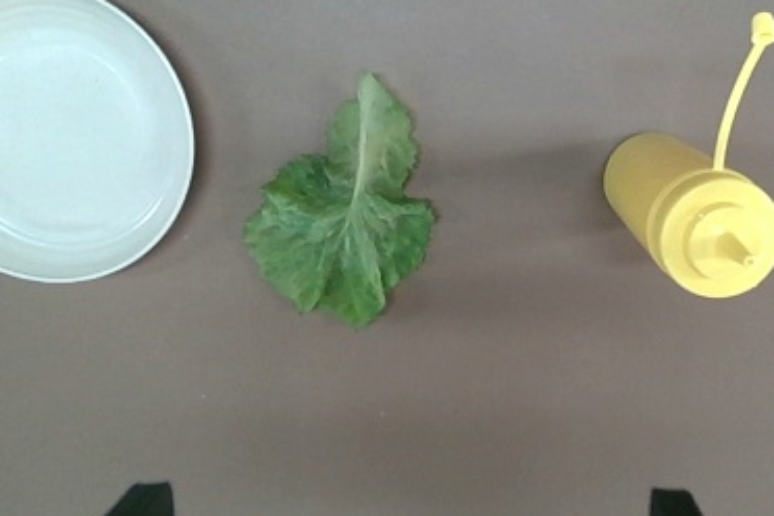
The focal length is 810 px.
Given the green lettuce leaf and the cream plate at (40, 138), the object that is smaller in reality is the green lettuce leaf.
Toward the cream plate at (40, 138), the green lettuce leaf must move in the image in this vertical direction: up.
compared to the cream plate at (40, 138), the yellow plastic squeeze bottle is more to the right in this shot.
